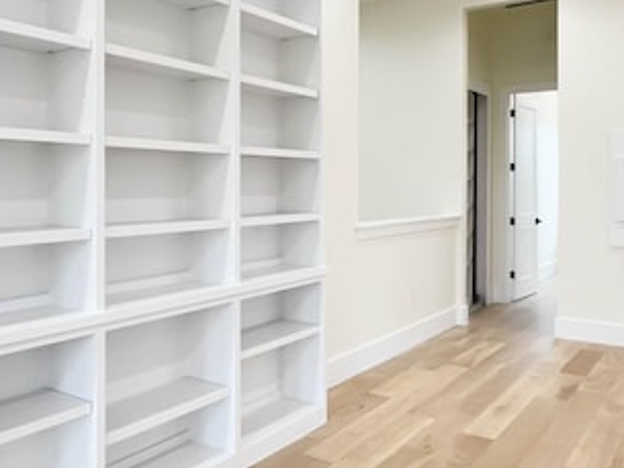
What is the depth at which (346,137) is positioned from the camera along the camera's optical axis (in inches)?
157

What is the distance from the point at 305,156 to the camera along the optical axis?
10.4 feet

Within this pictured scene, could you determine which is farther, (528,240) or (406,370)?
(528,240)

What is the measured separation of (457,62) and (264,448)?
12.4 ft

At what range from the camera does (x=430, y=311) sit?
5200 millimetres

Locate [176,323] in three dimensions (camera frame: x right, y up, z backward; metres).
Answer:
(-0.59, -0.39, -2.82)

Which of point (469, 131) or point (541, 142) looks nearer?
point (469, 131)

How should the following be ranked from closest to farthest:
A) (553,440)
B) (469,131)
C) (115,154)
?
1. (115,154)
2. (553,440)
3. (469,131)

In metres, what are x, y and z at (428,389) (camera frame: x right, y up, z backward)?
(0.70, -0.93, -3.95)

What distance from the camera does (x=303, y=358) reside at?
3389 mm

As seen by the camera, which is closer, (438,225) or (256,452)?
(256,452)

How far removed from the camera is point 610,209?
16.3 feet

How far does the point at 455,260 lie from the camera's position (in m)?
5.56

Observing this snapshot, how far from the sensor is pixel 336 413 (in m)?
3.54

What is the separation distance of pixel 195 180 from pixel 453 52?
11.3 ft

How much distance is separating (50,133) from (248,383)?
1.77 meters

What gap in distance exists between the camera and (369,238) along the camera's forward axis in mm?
4312

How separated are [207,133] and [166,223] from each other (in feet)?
1.64

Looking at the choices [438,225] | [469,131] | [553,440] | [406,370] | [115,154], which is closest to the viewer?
[115,154]

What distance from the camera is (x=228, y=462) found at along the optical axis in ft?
8.99

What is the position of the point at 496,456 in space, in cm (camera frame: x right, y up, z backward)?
(84, -101, -302)

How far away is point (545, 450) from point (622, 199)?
8.42ft

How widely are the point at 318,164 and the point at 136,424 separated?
1.54 meters
